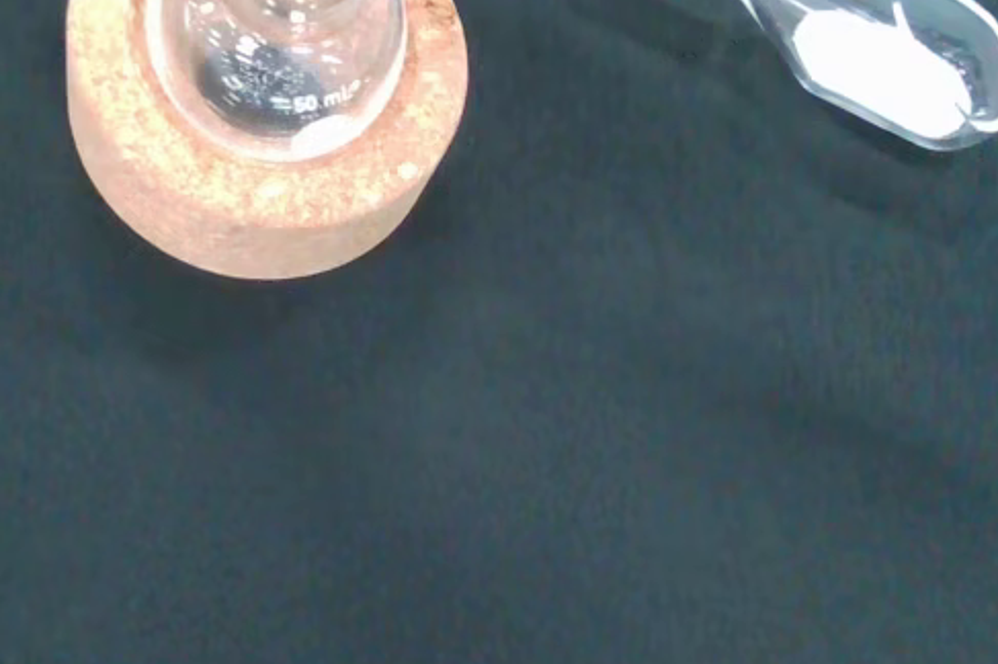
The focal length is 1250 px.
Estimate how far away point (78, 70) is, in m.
0.235
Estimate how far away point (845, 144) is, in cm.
30.7
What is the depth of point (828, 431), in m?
0.283
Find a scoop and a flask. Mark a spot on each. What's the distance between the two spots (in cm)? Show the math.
Scoop: pixel (845, 39), depth ≈ 30.2 cm
Flask: pixel (277, 31), depth ≈ 22.7 cm
Difference across the image ≈ 13.0 cm
Depth difference = 30.2 − 22.7 = 7.5 cm
Straight-line distance = √(difference across the image² + depth difference²) = √(13.0² + 7.5²) = 15.0 cm
